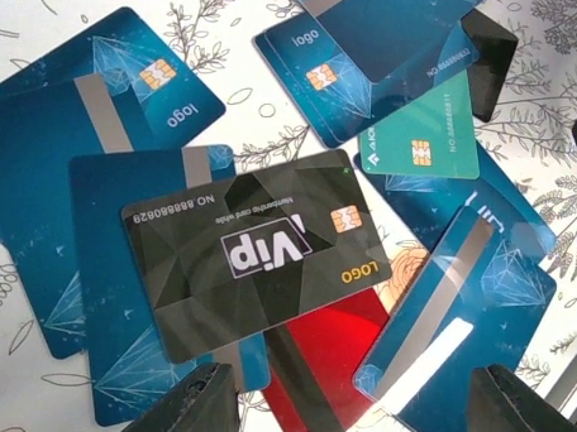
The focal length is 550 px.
Input: Answer false or true: the red card at pixel <318, 344> is to the right of the blue diamond-print card at pixel <459, 330>.
Output: False.
Input: If you scanned the image starting at its right edge, which would you reach last, the black Vip card at pixel <254, 245> or the blue diamond-print card at pixel <459, 330>?
Output: The black Vip card.
Input: In a horizontally mirrored copy of this shot, the red card at pixel <318, 344> sits on which side of the teal card at pixel <419, 142>, right or left?
Output: Right.
Input: Suppose someone mistakenly exchanged the positions of the teal card at pixel <419, 142> and the black Vip card at pixel <254, 245>. Would the black Vip card at pixel <254, 245> end up on the right or left of the teal card at pixel <419, 142> from this camera's view?
Output: Right.
Input: If rows were numbered upward starting from the bottom edge, which of the blue diamond-print card at pixel <459, 330> or the teal card at pixel <419, 142> would be in a lower-numbered row?
Output: The blue diamond-print card.
